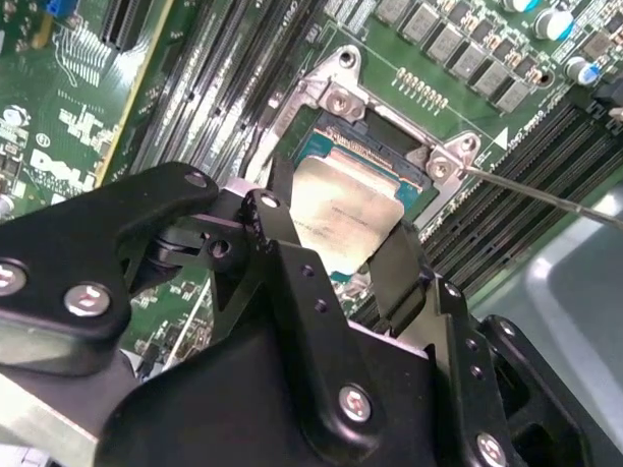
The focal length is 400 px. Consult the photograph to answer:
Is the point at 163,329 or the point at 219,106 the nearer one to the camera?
the point at 219,106

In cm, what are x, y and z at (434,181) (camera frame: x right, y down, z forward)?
(4.9, -2.1, 15.9)

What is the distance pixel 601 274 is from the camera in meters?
0.158

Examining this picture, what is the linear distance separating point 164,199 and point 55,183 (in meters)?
0.107

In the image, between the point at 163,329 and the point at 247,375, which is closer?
the point at 247,375

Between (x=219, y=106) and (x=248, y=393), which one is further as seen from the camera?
(x=219, y=106)

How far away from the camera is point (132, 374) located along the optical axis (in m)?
0.064

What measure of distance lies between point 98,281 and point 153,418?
2.4 centimetres

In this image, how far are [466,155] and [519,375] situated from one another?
86 mm

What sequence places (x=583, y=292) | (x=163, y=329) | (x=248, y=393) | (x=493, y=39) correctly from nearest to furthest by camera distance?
1. (x=248, y=393)
2. (x=493, y=39)
3. (x=583, y=292)
4. (x=163, y=329)

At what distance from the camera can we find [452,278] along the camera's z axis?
0.617 feet

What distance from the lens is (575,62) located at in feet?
0.441

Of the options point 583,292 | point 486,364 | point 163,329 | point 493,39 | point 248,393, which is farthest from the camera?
point 163,329

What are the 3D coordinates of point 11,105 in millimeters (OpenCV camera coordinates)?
(-112, -48, 149)

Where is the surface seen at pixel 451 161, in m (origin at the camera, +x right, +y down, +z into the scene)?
(0.053, -0.027, 0.152)

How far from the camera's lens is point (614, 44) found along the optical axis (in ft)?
0.436

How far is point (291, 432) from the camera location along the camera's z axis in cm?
6.1

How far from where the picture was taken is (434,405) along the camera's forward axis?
0.262ft

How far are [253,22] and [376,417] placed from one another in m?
0.123

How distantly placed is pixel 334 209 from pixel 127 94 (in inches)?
3.40

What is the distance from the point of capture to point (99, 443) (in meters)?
0.052

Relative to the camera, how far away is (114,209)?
80mm

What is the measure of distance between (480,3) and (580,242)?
0.356 feet
